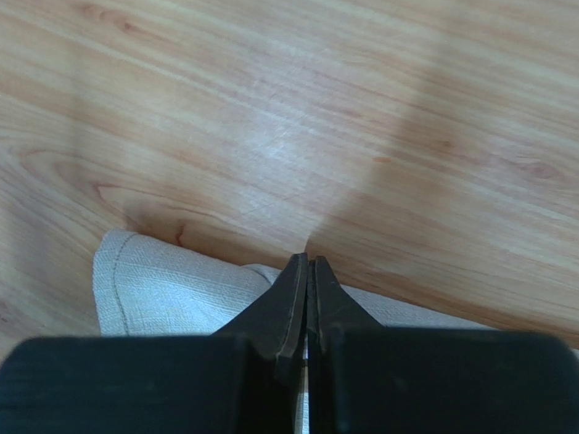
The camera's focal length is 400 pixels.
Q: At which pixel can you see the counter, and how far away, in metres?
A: x=473, y=116, 0.118 metres
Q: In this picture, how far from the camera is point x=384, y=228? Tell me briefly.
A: Roughly 0.141 metres from the viewpoint.
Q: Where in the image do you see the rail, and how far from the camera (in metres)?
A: This photo doesn't show any rail.
